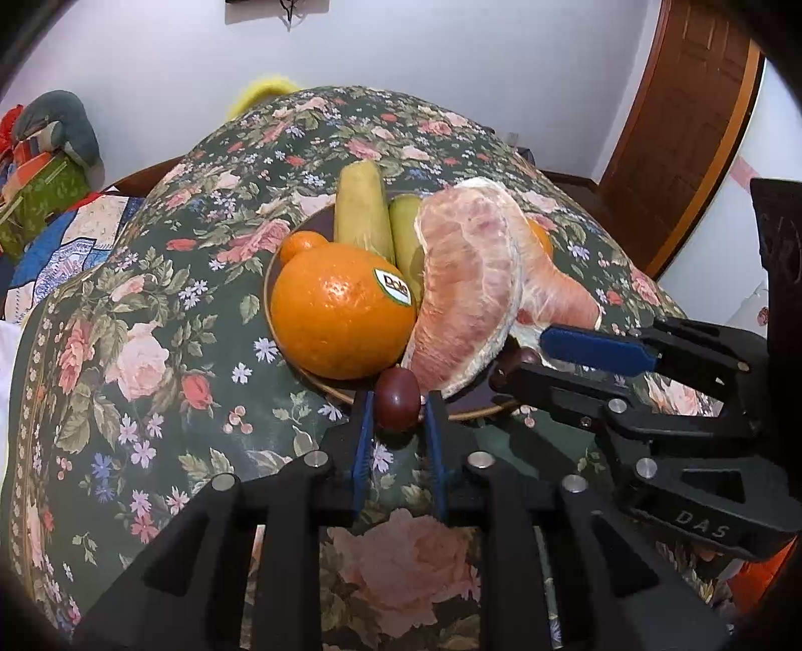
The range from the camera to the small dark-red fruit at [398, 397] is 4.5 inches.
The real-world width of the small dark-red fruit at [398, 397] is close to 0.7 inches.
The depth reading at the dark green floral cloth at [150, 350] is 5.2 inches.
